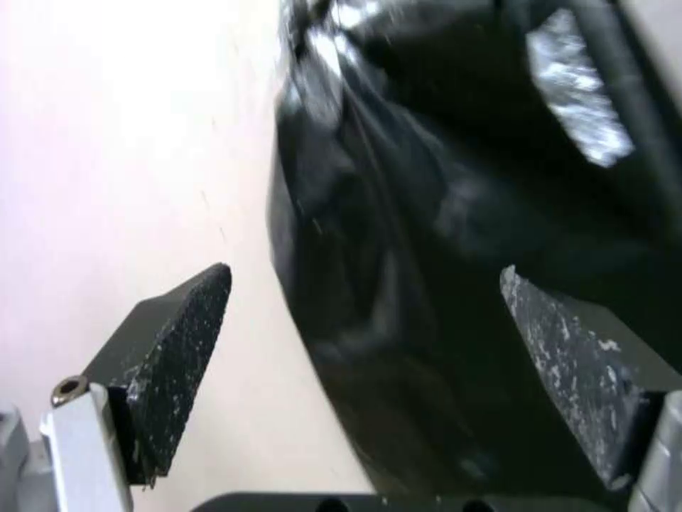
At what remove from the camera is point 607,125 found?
0.15 m

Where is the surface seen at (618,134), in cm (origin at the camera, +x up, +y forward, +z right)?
(4.1, 15.3, 12.4)

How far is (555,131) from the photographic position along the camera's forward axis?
0.525ft

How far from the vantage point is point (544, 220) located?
172 mm

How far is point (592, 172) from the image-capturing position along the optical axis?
15.7 centimetres

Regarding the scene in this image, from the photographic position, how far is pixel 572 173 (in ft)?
0.53

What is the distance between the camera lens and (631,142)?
15.3cm

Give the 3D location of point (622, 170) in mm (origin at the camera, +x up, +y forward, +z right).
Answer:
(29, 155, 127)

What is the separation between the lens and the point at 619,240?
162mm

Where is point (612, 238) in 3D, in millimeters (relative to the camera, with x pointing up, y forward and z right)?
(6, 163, 129)

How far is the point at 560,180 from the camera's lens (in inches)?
6.48

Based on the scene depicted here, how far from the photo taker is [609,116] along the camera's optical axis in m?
0.15
